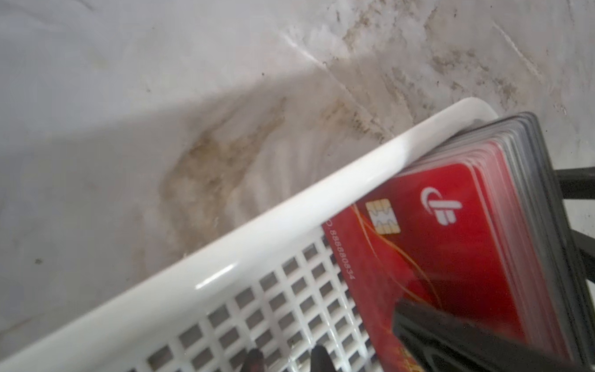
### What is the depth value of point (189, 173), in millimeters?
about 94 mm

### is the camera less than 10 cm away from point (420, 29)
no

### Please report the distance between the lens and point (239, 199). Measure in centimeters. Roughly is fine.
about 10 cm

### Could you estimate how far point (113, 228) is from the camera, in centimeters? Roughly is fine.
about 8 cm

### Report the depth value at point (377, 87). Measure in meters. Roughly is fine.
about 0.14 m

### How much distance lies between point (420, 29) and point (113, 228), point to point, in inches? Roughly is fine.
about 6 in

